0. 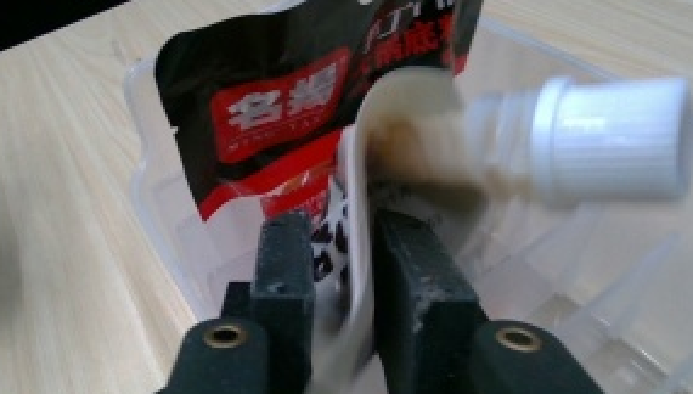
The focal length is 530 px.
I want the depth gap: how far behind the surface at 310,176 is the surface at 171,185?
about 0.027 m

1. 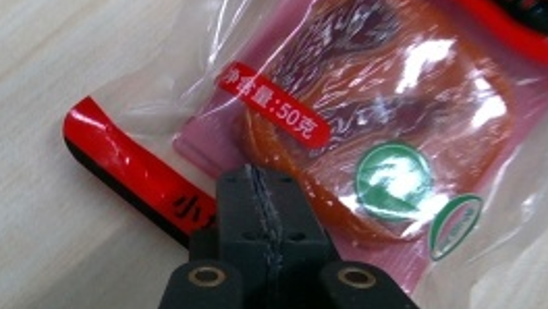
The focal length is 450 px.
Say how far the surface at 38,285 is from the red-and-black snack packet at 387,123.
about 0.094 m

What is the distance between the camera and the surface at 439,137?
about 0.117 m

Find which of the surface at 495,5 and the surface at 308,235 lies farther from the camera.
the surface at 495,5

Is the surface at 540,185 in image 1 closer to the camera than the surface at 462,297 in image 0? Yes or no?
no

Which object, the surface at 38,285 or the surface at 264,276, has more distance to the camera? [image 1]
the surface at 38,285

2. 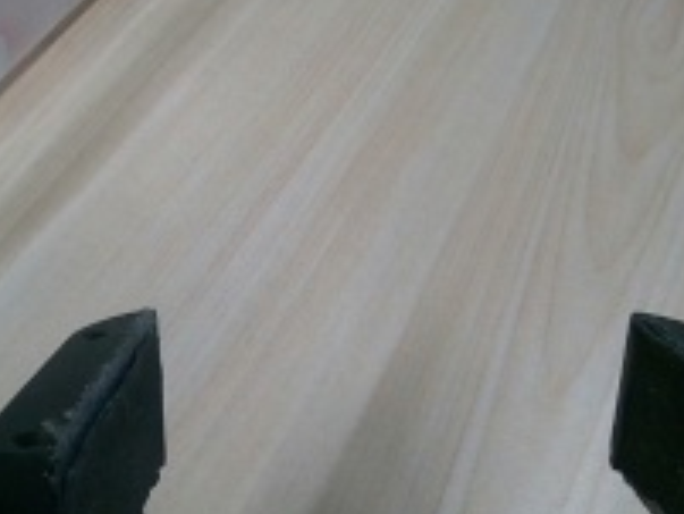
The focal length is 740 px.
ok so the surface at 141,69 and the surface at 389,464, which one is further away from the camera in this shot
the surface at 141,69

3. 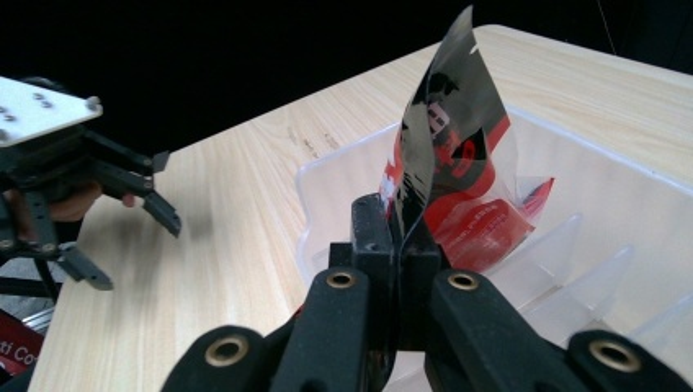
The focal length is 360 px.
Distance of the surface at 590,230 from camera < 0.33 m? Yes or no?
yes

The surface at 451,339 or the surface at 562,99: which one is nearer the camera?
the surface at 451,339

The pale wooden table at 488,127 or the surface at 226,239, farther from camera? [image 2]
the pale wooden table at 488,127

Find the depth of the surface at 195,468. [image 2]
about 0.142 m

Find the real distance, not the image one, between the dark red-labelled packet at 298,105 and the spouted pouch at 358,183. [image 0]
about 0.067 m

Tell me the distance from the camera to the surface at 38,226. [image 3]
about 0.242 m

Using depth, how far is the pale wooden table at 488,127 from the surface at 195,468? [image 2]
about 0.124 m

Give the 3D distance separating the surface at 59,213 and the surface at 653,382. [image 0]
about 0.293 m

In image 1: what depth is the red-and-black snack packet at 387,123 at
about 0.116 m

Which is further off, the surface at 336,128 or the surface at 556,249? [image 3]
the surface at 336,128

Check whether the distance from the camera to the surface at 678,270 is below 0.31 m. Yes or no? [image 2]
yes

